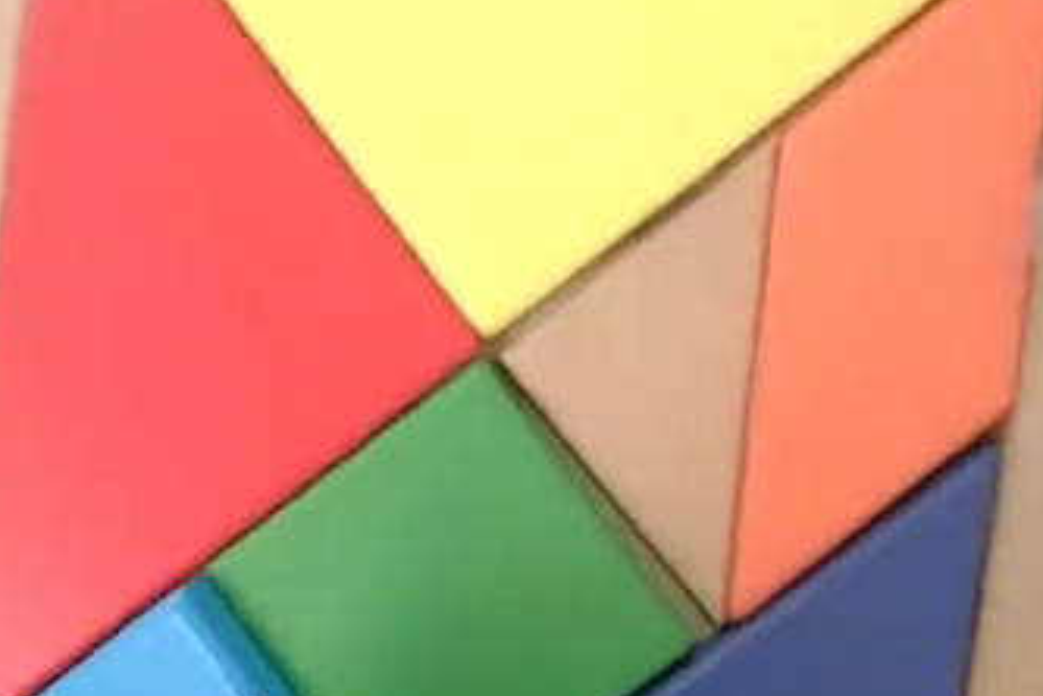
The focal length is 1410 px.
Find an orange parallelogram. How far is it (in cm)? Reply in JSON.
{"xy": [903, 293], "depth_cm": 14.9}
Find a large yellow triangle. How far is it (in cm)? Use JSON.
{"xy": [559, 42], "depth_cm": 15.0}
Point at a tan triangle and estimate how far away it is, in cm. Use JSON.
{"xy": [653, 387], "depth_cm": 15.1}
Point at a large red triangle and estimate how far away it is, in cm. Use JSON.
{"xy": [167, 352], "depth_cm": 15.4}
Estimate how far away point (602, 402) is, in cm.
15.1
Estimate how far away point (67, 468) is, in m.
0.15
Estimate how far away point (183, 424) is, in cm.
15.4
